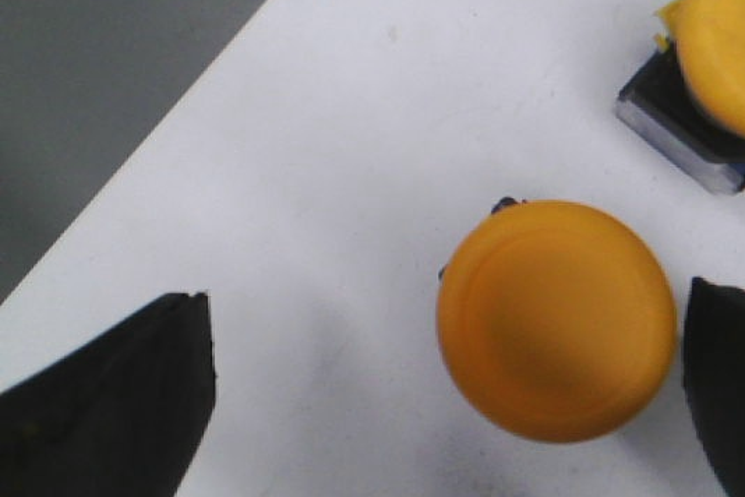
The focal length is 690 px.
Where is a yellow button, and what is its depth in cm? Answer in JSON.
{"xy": [555, 309], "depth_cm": 11.1}
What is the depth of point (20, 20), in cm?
108.1
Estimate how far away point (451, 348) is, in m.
0.11
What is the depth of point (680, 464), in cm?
17.8
